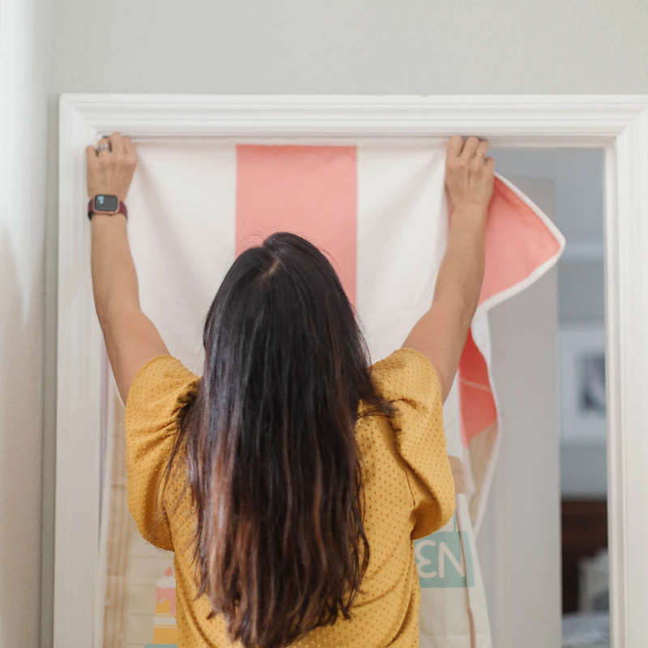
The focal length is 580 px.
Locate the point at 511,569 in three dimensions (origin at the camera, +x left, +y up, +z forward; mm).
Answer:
(-688, -899, 2129)

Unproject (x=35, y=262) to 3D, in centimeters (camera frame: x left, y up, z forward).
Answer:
(53, 11, 106)

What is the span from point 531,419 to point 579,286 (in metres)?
2.27

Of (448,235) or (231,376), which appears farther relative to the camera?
(448,235)

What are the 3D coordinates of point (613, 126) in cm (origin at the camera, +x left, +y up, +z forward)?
(-55, 38, 111)

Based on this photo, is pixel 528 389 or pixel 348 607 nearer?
pixel 348 607

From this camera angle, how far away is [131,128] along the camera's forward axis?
110cm

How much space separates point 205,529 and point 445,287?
575 millimetres

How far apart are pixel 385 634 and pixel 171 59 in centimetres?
103

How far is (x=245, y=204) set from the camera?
1160mm

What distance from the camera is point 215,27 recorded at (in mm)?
1097

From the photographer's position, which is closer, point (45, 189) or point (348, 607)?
point (348, 607)

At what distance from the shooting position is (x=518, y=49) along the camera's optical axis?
43.5 inches

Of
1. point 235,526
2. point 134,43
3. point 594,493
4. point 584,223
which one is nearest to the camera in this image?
point 235,526

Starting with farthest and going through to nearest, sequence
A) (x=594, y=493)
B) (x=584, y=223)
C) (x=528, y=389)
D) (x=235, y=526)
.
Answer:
(x=594, y=493), (x=584, y=223), (x=528, y=389), (x=235, y=526)

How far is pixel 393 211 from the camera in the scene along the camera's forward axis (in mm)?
1169

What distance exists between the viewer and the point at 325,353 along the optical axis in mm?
690

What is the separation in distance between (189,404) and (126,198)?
0.55 metres

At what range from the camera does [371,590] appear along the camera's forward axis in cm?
75

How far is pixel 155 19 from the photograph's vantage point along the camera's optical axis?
43.1 inches

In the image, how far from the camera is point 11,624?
95cm

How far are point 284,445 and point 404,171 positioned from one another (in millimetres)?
693

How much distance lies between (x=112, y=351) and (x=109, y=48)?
0.59 meters
